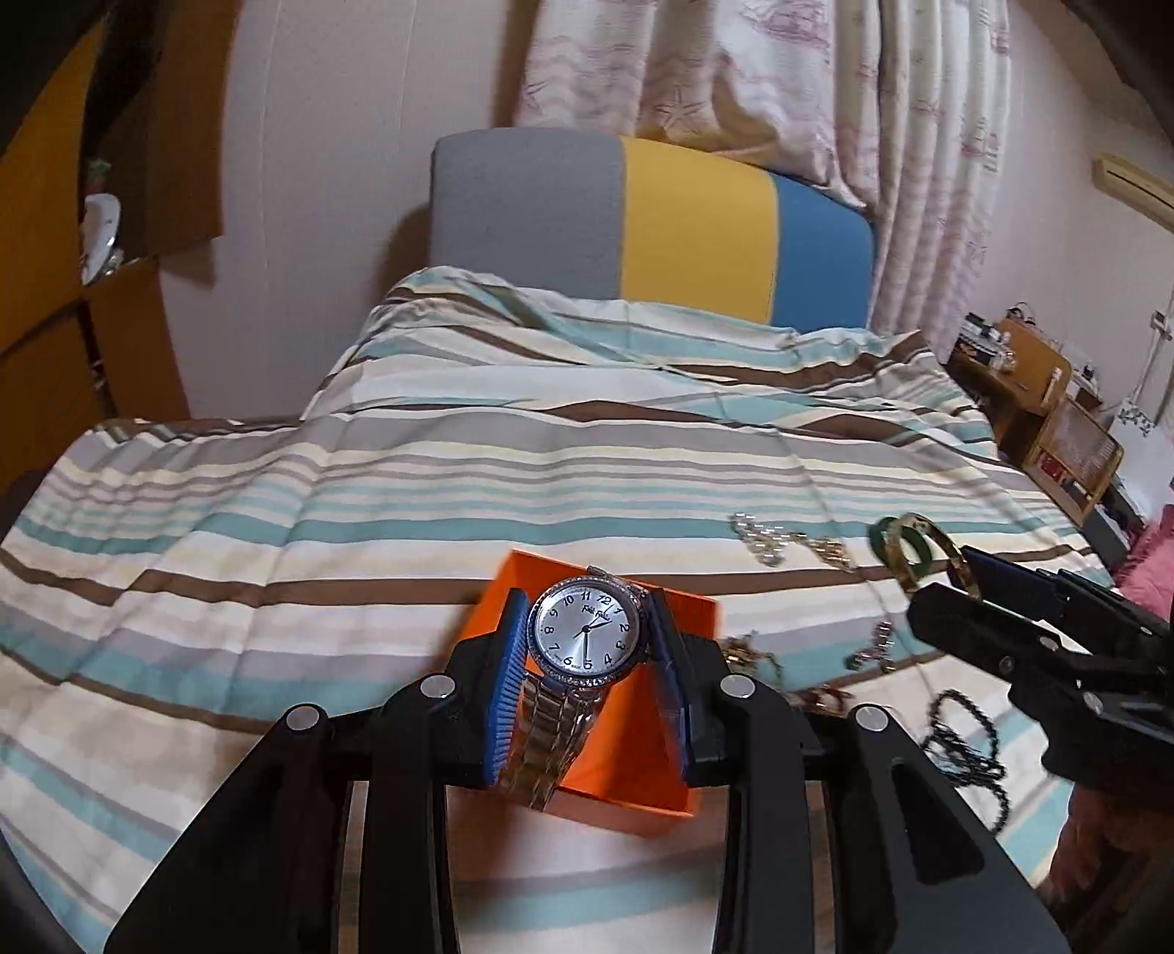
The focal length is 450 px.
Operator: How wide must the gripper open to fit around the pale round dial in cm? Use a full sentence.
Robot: Edge to edge, the pale round dial spans 3 centimeters.
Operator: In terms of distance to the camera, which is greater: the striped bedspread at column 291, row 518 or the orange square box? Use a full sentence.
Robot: Depth comparison of the striped bedspread and the orange square box: the farther is the striped bedspread.
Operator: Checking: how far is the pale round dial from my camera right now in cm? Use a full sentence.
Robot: The depth of the pale round dial is 12 centimeters.
